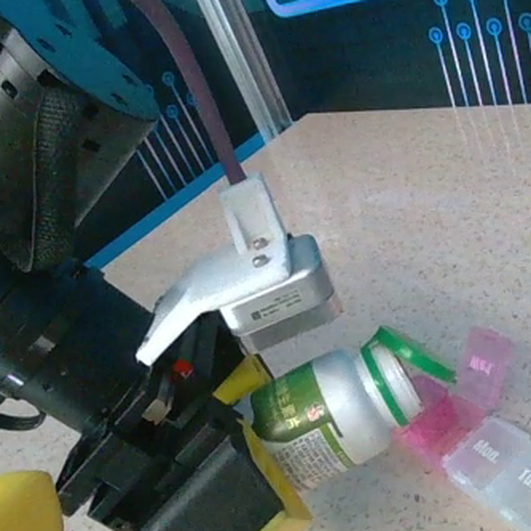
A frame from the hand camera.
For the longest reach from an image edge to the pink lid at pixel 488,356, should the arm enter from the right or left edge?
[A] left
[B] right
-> A
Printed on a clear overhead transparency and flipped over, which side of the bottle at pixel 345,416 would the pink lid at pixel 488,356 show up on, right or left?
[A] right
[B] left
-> B
